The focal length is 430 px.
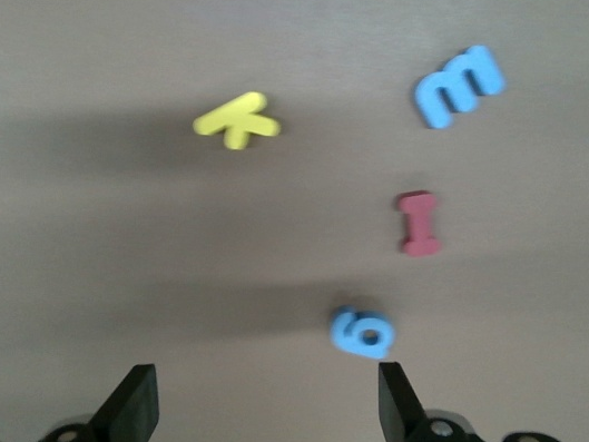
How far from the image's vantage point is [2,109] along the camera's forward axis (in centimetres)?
20.0

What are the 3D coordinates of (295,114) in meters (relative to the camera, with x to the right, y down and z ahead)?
(0.001, -0.050, 0.203)

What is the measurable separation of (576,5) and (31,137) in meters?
0.259

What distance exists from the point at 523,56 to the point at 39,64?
22.2cm

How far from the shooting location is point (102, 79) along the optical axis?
19.7 cm

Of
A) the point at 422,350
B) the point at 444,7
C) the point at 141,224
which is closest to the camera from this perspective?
the point at 444,7

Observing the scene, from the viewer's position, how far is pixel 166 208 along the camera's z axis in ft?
0.707

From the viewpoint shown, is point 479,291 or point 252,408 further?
point 252,408

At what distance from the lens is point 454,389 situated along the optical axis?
24.9cm

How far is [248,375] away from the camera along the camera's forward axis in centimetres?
24.5

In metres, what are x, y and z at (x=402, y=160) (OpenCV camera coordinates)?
(0.053, -0.029, 0.210)

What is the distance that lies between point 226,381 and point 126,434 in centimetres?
12.6

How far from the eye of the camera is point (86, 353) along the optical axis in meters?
0.239

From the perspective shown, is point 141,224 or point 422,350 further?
point 422,350

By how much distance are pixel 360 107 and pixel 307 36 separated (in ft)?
0.131

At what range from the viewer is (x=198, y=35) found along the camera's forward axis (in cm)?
19.2

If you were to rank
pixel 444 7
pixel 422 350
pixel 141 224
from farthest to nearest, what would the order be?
1. pixel 422 350
2. pixel 141 224
3. pixel 444 7

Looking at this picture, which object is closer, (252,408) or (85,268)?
(85,268)

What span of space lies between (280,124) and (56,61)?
0.347 feet

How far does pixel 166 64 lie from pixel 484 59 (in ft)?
0.472

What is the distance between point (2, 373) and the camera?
0.242m

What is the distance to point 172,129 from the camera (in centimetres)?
20.4

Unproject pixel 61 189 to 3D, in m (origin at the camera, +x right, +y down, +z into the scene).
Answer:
(-0.115, -0.015, 0.212)
